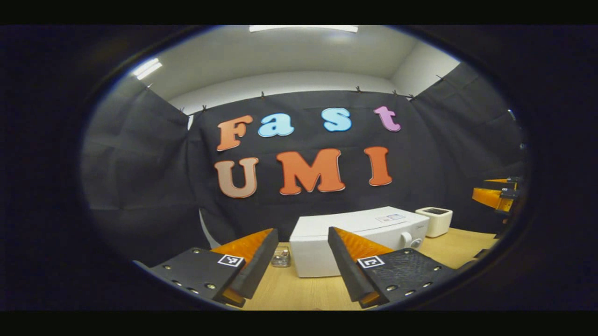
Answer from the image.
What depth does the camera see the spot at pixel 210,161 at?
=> roughly 76.5 centimetres
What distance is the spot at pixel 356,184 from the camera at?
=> roughly 73.5 centimetres
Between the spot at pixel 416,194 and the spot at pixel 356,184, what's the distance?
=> roughly 37.3 centimetres
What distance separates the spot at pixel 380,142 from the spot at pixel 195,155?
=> roughly 111.3 centimetres
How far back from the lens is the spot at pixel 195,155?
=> roughly 76.8 centimetres
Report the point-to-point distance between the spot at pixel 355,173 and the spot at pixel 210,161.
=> roughly 82.0 centimetres
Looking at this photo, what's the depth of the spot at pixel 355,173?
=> roughly 73.7 centimetres
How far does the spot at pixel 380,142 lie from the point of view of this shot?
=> roughly 74.9 centimetres
